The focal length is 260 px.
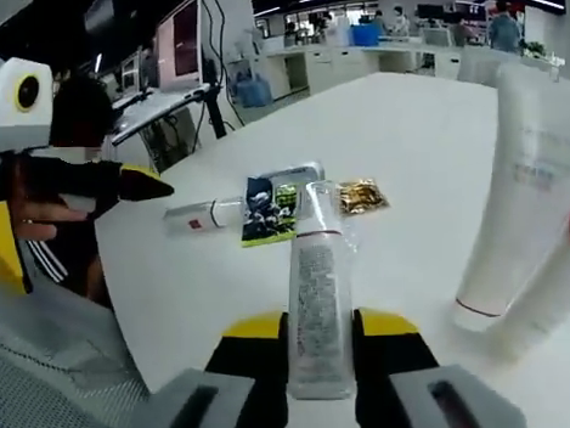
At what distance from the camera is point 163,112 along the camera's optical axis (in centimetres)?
48.7

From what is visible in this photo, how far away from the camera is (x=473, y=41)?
2.474m

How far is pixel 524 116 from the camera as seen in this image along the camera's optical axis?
63 millimetres

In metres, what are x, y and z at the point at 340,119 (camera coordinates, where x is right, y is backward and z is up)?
(0.122, -0.536, 0.211)

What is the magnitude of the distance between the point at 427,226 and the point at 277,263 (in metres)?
0.165

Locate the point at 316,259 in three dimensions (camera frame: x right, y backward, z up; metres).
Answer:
(0.015, -0.119, -0.022)

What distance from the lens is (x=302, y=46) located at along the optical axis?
2887 mm

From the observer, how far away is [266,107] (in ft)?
10.817

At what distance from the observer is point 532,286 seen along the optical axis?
0.289ft

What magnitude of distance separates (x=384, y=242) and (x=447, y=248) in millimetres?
67

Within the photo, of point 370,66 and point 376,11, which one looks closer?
point 370,66

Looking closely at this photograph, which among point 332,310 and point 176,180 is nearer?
point 332,310

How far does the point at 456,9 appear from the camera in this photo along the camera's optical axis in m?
2.632

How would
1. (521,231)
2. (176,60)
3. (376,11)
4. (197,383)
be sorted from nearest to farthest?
(197,383) < (521,231) < (176,60) < (376,11)

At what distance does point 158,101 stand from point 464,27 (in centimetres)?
440.7

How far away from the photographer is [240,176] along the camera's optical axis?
1.379 feet

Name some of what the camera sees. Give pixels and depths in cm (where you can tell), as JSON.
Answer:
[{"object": "slim clear bottle", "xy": [319, 285]}, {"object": "small white tube", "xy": [207, 213], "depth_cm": 31.3}, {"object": "white table", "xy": [423, 139], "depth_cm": 39.5}, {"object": "gold sachet", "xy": [362, 197], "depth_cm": 31.0}, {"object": "tall white tube", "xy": [532, 181], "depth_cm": 7.2}]

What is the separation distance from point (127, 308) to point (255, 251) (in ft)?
0.586
